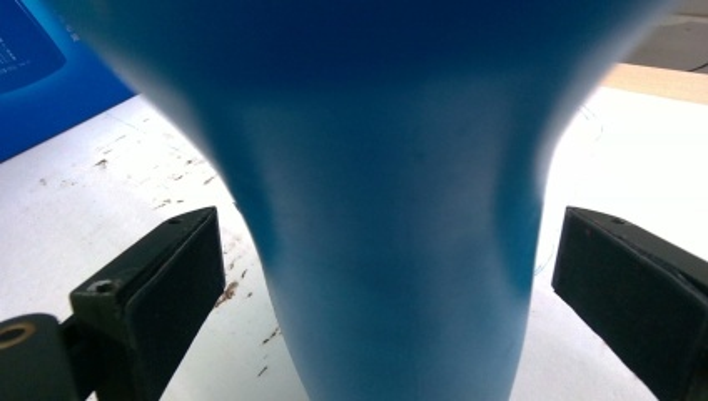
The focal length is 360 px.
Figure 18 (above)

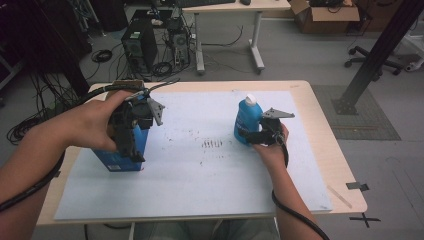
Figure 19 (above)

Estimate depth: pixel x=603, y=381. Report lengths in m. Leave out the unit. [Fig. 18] 0.128
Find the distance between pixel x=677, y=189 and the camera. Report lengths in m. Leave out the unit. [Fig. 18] 0.185
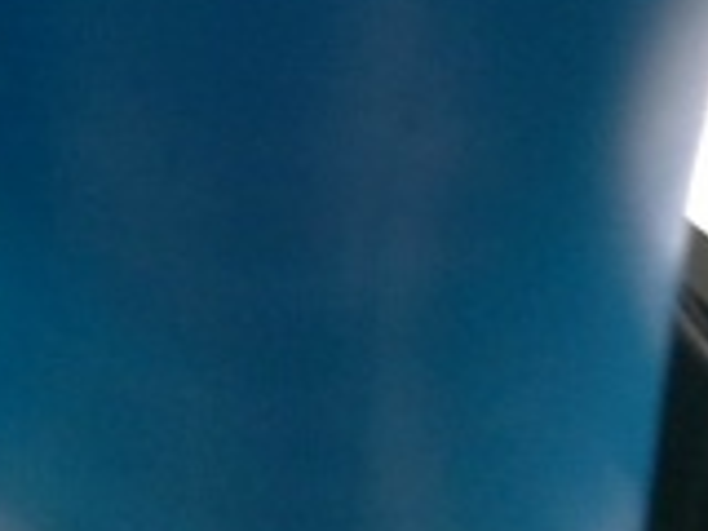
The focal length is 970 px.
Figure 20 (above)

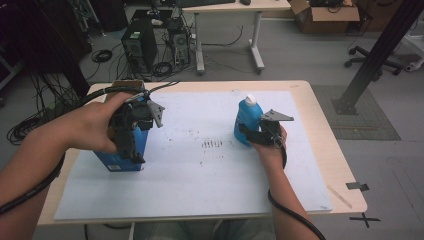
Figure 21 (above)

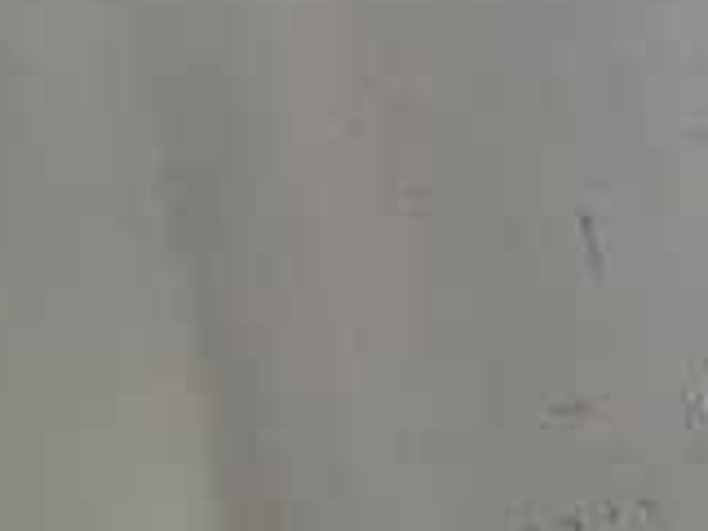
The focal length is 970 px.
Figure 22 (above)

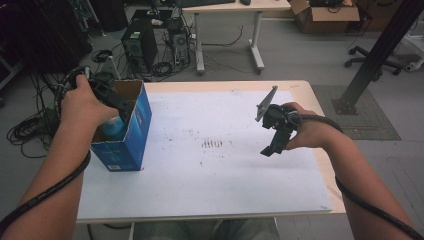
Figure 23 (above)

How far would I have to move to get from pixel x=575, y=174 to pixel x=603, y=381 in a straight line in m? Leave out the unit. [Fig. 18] 0.113
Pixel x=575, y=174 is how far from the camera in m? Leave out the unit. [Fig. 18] 0.201
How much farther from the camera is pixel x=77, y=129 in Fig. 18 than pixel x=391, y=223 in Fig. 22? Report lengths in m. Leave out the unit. 0.083
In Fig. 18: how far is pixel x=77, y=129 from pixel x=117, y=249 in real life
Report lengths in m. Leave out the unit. 0.182
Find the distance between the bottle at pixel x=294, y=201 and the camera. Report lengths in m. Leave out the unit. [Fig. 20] 0.052
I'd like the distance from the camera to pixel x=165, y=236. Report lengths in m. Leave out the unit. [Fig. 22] 0.228
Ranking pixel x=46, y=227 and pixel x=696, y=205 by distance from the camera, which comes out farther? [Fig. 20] pixel x=696, y=205
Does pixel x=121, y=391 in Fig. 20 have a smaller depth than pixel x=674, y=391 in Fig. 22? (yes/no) Yes
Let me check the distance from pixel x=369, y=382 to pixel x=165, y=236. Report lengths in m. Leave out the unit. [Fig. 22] 0.060
